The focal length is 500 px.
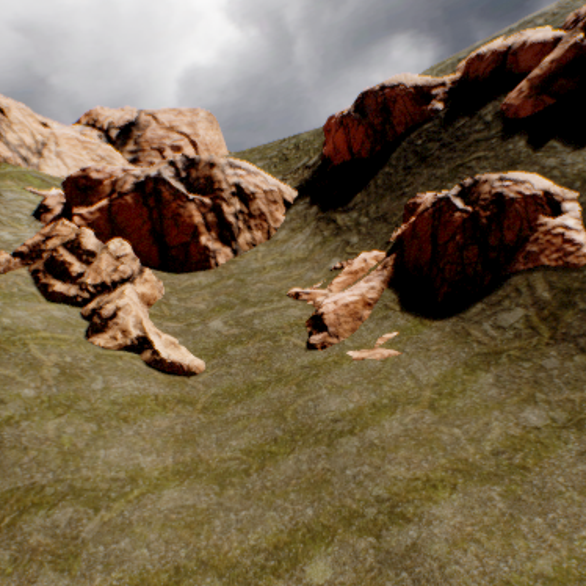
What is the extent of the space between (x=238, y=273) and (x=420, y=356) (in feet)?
39.5

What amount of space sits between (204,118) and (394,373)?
180ft

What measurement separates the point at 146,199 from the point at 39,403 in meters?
14.9

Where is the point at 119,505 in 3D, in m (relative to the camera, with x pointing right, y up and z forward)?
(-4.30, -5.30, 11.96)

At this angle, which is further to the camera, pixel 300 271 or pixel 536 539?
pixel 300 271

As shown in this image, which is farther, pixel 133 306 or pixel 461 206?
pixel 133 306

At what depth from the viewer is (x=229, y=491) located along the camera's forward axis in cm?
1219

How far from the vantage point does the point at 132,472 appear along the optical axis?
42.5 feet

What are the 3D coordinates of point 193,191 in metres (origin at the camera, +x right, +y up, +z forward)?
(-5.36, 5.28, 28.38)

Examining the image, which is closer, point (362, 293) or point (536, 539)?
point (536, 539)

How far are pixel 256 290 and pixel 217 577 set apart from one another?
1422cm

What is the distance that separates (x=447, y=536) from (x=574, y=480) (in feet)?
10.2

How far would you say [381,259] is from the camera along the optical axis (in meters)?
21.6

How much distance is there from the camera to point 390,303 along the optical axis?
18.6m

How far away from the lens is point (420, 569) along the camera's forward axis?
910cm

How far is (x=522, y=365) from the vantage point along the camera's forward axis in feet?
44.9

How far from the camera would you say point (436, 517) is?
10.1 meters

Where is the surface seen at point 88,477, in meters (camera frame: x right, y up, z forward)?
(-5.39, -4.89, 12.82)

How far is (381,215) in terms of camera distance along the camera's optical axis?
24.7 m

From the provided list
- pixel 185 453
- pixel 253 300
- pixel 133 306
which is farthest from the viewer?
pixel 253 300

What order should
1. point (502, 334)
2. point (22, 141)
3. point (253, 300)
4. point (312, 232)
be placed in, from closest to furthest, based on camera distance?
1. point (502, 334)
2. point (253, 300)
3. point (312, 232)
4. point (22, 141)

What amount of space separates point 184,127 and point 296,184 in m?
32.2

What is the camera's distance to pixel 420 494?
1080cm
